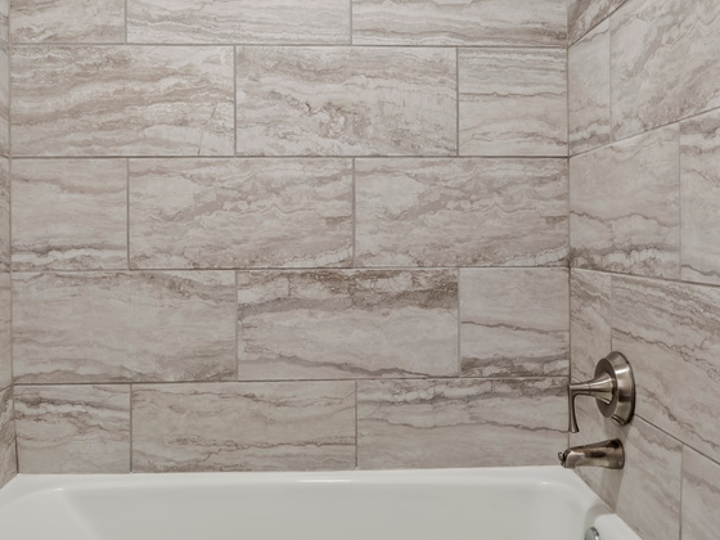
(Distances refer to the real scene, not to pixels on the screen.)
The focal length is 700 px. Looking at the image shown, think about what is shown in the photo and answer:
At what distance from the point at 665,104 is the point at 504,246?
0.61 metres

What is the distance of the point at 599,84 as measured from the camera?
1537 millimetres

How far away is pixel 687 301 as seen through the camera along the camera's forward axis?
3.85 feet

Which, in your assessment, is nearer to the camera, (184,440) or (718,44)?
(718,44)

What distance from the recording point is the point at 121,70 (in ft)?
5.56

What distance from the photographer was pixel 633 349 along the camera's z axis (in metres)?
1.41

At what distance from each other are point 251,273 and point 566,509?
92 cm

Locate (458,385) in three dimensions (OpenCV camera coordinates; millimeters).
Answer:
(247, 287, 1777)

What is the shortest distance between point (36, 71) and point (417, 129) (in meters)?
0.94

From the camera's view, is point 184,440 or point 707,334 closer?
point 707,334

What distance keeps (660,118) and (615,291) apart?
1.30 feet

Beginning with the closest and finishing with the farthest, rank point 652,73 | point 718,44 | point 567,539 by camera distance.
point 718,44, point 652,73, point 567,539

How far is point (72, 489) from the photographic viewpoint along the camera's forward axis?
5.56ft

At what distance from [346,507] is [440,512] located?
0.74ft

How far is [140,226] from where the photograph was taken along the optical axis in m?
1.72

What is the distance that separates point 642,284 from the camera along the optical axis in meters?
1.35

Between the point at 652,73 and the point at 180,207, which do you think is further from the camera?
the point at 180,207

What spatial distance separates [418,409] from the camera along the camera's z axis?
1.77m

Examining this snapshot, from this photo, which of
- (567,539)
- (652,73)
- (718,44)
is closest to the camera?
(718,44)

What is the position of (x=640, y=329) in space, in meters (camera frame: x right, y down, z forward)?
(0.55, 0.11, 1.37)

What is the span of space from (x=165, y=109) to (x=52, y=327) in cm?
60

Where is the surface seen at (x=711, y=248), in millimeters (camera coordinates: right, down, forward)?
(548, -34, 1090)

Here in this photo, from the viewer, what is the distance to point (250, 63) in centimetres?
170
